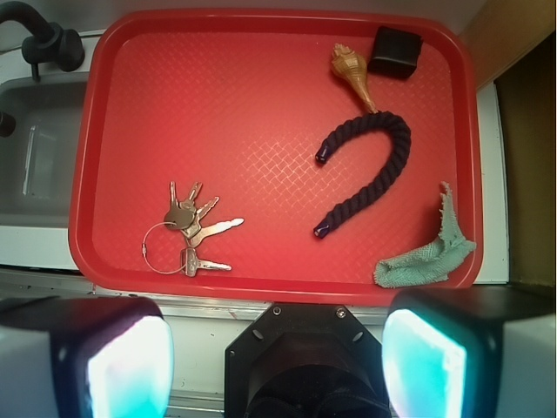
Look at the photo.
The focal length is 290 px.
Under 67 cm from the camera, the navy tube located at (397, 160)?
yes

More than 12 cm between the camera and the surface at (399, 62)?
yes

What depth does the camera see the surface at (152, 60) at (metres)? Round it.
approximately 0.30 m

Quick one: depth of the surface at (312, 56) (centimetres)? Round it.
approximately 30 cm

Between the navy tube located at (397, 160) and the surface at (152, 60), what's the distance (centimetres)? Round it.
approximately 28 cm

